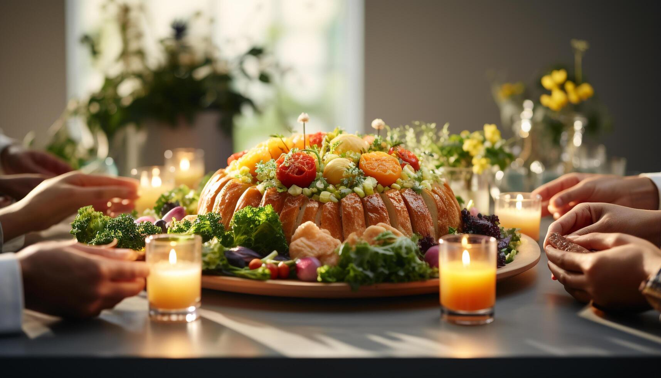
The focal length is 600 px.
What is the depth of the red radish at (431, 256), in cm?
200.6
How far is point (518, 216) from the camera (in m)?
2.838
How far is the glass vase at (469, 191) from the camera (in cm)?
345.3
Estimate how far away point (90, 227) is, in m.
2.416
